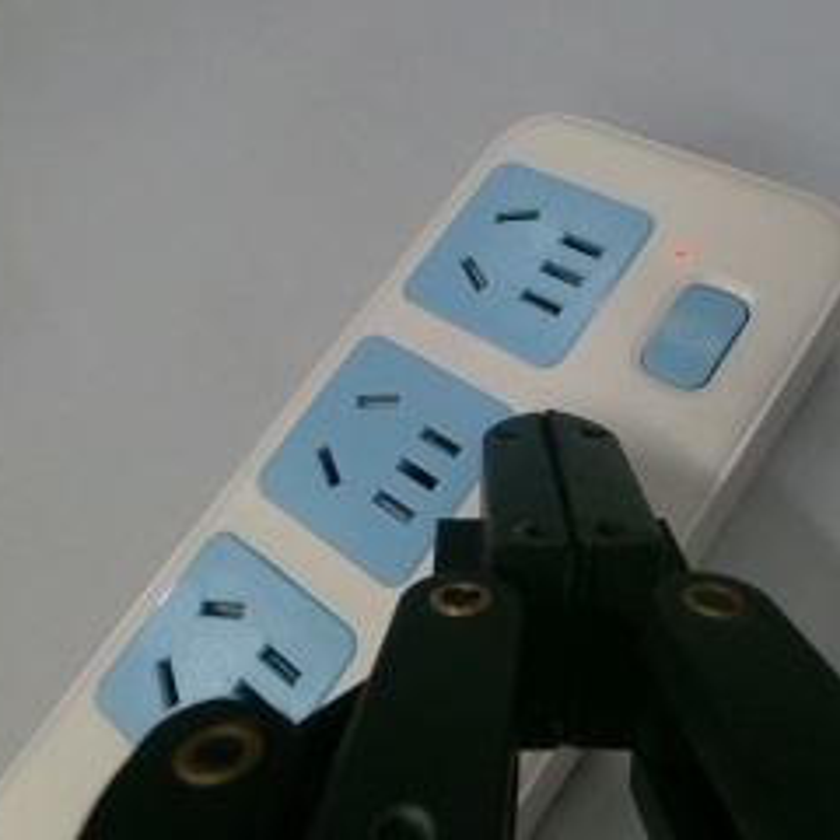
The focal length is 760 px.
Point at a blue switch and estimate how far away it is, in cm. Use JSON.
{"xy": [694, 334], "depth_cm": 11.9}
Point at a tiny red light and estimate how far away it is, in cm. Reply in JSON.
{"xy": [680, 253], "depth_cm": 12.5}
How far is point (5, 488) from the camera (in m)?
0.186
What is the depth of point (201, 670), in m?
0.119
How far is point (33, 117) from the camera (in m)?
0.250
